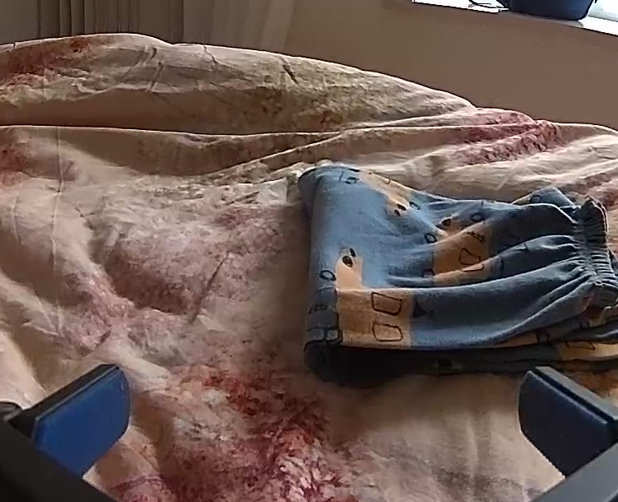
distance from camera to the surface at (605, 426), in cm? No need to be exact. 10 cm.
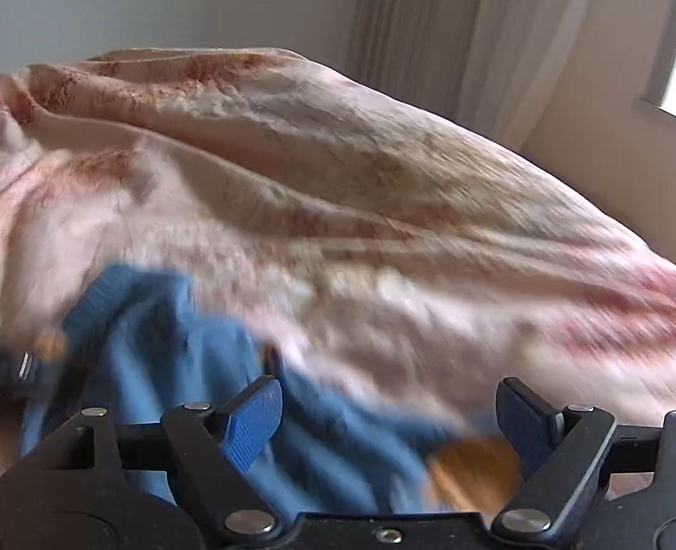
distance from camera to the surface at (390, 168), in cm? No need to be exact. 37 cm.
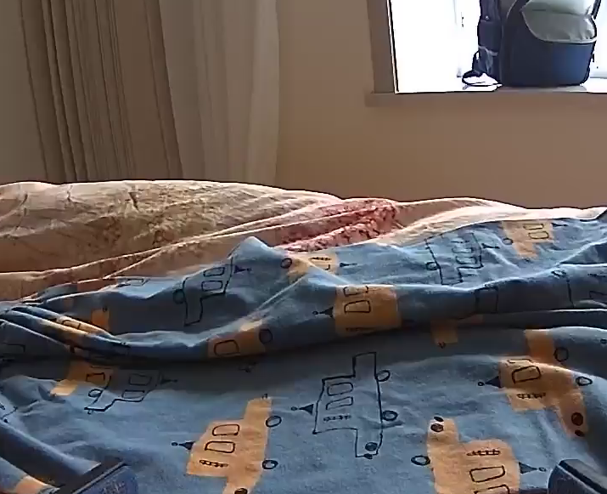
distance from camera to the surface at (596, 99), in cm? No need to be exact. 154 cm.
